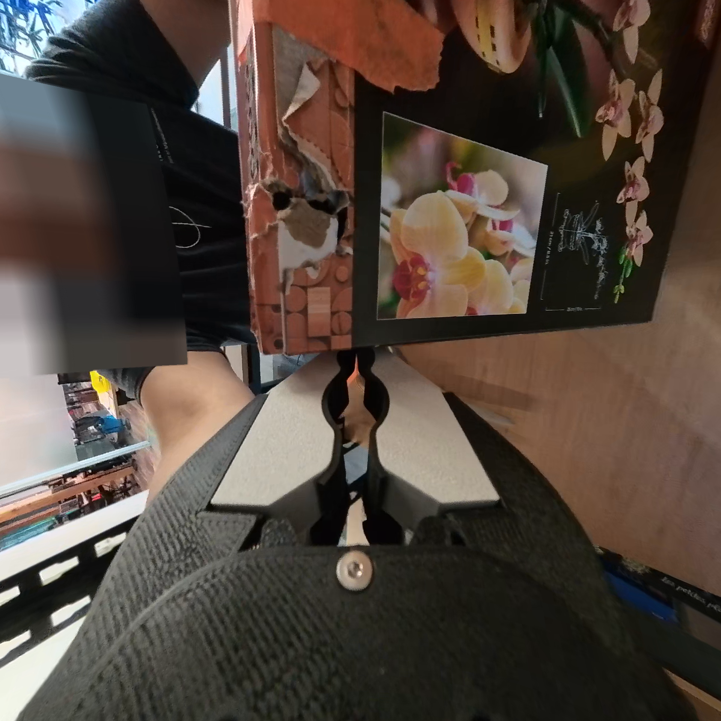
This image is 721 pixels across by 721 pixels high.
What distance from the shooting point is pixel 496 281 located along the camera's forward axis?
13.0 centimetres

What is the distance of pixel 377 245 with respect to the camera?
0.322ft

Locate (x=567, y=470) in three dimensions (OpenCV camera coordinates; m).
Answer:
(0.194, 0.102, 0.282)

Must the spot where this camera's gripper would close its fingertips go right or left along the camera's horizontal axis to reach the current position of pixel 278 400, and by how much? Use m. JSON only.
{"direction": "left", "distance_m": 0.024}

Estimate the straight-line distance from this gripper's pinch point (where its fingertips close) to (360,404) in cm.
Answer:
28.7

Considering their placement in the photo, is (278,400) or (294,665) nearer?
(294,665)

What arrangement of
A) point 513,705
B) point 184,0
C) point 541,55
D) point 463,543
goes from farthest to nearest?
point 184,0 → point 541,55 → point 463,543 → point 513,705

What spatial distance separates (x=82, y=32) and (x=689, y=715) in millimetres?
598

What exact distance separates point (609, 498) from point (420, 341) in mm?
278

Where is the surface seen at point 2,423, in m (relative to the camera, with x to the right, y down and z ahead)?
(-4.587, 0.801, 3.875)

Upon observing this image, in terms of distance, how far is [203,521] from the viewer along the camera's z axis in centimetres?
6.1

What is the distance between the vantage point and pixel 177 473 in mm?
71

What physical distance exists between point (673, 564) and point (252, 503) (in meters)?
0.358

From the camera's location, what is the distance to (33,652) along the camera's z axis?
0.201m

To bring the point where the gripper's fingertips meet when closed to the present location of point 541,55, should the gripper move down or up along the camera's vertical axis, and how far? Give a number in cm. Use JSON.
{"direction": "up", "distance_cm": 10.7}

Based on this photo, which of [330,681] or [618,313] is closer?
[330,681]

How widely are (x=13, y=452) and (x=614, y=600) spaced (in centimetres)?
625.0

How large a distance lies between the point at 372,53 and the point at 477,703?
0.139 meters

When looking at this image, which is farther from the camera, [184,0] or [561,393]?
[184,0]

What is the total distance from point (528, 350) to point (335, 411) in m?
0.246

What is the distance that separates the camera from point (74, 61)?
12.70 inches

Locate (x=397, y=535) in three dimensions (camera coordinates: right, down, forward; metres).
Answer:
(0.049, 0.231, 0.401)

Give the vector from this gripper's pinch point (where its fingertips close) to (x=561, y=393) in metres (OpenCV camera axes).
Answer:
(0.185, 0.043, 0.123)

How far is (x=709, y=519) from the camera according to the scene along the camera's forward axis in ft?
0.750

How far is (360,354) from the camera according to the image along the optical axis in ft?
0.402

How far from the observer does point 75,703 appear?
0.126 ft

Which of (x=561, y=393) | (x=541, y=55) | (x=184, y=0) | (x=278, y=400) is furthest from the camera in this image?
(x=184, y=0)
